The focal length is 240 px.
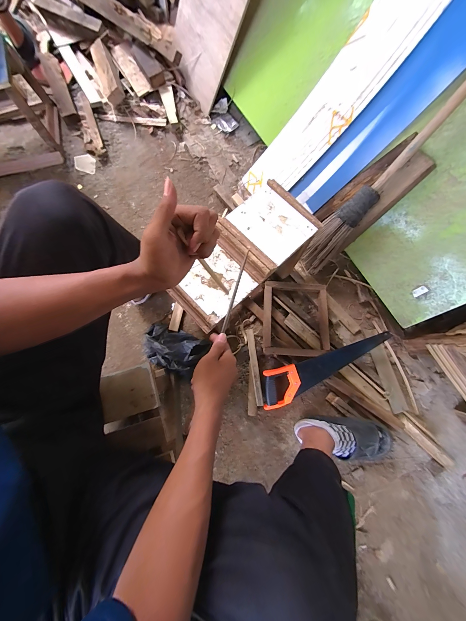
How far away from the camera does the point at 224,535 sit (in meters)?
0.306

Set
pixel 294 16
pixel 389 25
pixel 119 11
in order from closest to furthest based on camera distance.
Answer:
pixel 389 25 < pixel 294 16 < pixel 119 11

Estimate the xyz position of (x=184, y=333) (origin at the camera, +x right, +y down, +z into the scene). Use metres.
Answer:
(-0.163, 0.078, 0.793)

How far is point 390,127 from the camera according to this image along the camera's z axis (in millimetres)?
651

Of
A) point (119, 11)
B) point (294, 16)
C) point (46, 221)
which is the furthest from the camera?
point (119, 11)

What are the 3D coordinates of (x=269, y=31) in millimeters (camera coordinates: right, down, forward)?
(123, -945, 801)

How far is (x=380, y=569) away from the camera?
0.666m

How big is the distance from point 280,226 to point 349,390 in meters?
0.541

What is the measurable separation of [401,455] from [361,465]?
0.124 meters

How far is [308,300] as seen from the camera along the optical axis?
32.81 inches

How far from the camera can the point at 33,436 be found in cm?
35.5

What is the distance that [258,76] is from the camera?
2.835 feet

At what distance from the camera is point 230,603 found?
0.261 meters

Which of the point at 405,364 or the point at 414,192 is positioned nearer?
the point at 414,192

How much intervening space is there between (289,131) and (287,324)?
2.138 ft

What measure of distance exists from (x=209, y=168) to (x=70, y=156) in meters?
0.567

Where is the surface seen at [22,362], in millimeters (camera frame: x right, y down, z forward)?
(-316, 78, 355)

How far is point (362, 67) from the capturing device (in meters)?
0.648

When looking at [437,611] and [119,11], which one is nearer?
[437,611]

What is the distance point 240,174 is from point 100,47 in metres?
0.813

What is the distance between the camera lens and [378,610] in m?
0.642

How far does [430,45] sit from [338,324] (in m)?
0.726

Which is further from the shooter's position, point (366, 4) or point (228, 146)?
point (228, 146)
